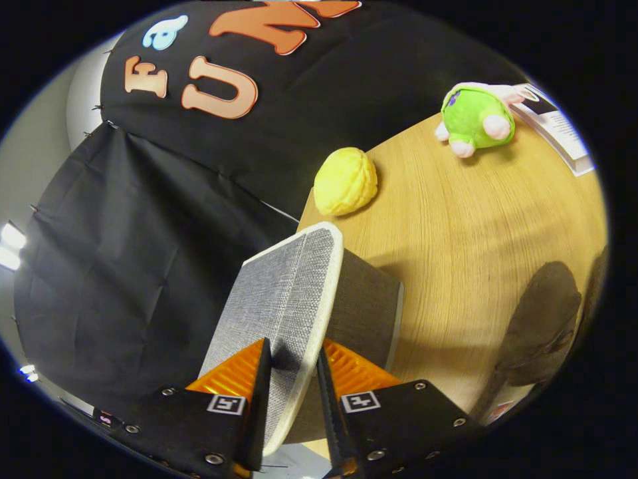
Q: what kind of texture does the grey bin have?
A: woven, fabric-like
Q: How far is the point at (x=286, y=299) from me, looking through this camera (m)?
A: 0.164
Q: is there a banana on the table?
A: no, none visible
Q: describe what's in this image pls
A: A gripper with orange fingers is at a grey fabric bin on a wooden table, with a yellow round object and a green and pink plush toy nearby and a black curtain behind.
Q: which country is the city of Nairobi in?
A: Kenya
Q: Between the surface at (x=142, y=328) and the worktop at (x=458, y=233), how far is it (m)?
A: 1.107
